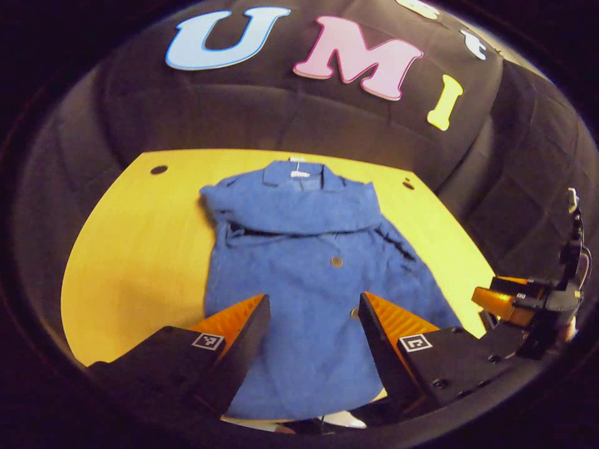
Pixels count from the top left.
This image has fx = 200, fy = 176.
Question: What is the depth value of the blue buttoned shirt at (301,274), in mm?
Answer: Approx. 311mm.

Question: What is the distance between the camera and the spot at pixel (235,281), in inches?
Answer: Approx. 11.0in.

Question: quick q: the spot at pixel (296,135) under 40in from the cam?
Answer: Yes.

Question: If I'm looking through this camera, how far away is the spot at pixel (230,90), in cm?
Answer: Approx. 39.9cm.

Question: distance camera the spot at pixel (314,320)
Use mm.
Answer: Approx. 250mm.

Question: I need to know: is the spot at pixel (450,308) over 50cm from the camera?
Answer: No.

